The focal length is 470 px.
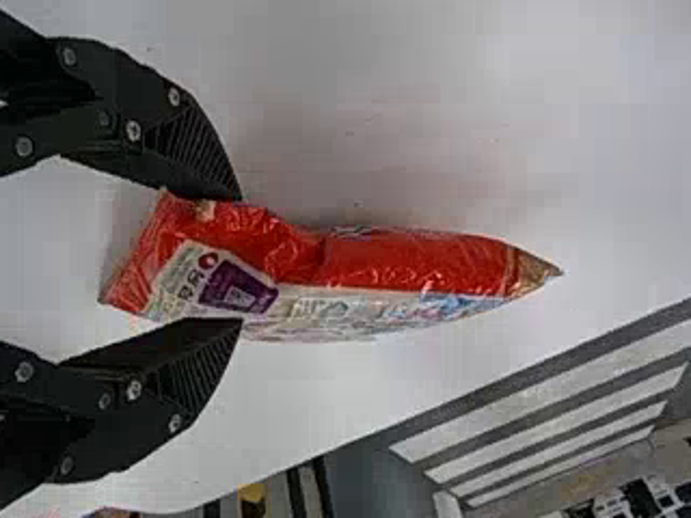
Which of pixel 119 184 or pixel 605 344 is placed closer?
pixel 119 184

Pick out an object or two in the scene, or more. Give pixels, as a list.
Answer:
- purple label (240, 290)

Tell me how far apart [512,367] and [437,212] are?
0.31 metres

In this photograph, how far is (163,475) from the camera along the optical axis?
0.55 m

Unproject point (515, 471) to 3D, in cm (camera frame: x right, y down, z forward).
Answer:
(172.7, 217.0, 463.0)

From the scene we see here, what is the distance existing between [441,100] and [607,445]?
5.96m

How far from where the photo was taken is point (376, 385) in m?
0.51

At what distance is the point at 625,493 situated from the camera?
7265 mm

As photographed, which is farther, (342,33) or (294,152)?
(294,152)

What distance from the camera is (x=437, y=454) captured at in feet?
11.23

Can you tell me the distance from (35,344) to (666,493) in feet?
30.54

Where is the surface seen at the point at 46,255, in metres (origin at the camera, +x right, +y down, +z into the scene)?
(-0.168, -0.002, 0.279)

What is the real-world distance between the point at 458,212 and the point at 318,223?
0.10 metres

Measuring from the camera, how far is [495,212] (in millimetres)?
346

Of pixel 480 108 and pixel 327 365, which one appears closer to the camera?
pixel 480 108

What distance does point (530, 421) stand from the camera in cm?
343.9

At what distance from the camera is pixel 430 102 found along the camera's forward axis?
262mm

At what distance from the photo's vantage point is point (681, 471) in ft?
17.19
